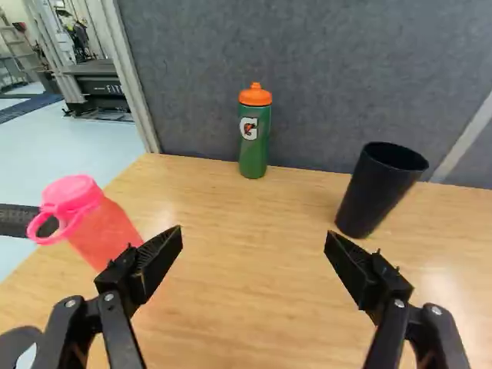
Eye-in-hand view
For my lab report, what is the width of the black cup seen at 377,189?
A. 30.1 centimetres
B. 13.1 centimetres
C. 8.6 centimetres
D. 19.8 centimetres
C.
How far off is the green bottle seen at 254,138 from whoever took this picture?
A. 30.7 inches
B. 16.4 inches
B.
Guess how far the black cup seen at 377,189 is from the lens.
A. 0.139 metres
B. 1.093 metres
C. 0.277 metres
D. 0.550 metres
C.
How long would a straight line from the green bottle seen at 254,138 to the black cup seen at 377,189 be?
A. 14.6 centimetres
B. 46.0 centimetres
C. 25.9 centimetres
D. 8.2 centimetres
C.
